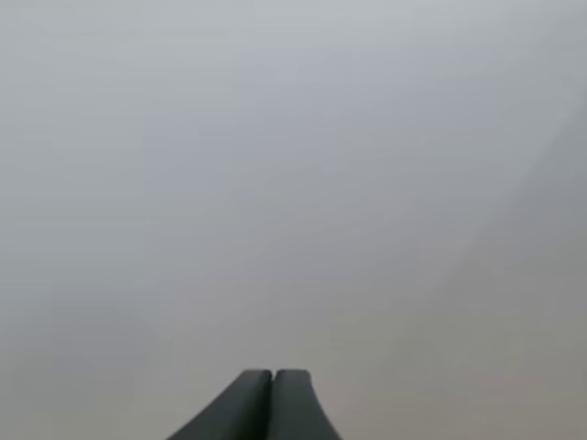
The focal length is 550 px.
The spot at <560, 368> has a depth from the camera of 67.0 centimeters.
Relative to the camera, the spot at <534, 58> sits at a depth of 60.7 centimeters.
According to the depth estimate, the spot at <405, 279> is 62.0 centimeters from the camera.
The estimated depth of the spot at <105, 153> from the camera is 55.1 centimeters.
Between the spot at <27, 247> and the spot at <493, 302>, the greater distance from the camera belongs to the spot at <493, 302>.
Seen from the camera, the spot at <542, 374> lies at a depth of 66.6 centimeters.
